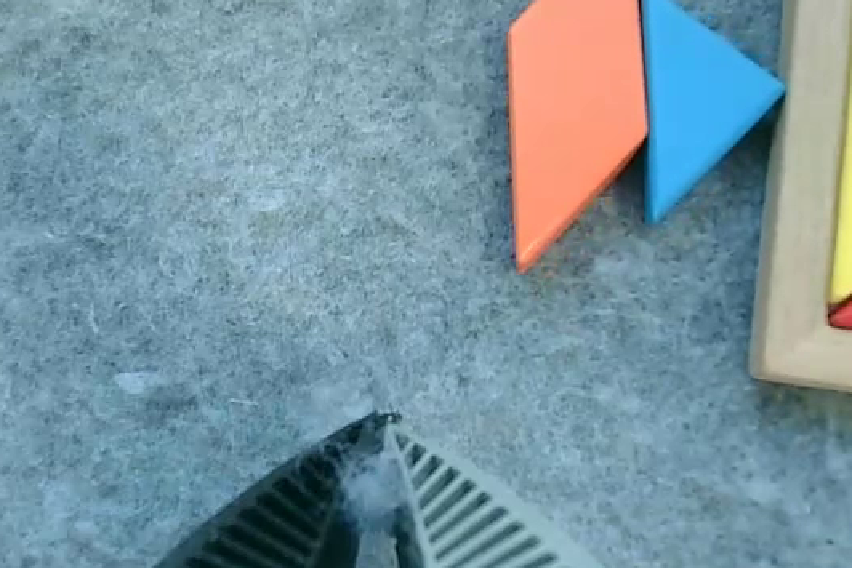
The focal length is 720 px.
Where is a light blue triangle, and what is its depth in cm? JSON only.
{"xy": [697, 95], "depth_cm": 13.2}
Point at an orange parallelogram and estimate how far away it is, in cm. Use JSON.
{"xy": [578, 95], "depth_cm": 13.5}
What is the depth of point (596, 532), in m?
0.132
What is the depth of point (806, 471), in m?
0.128
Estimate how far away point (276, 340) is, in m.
0.148
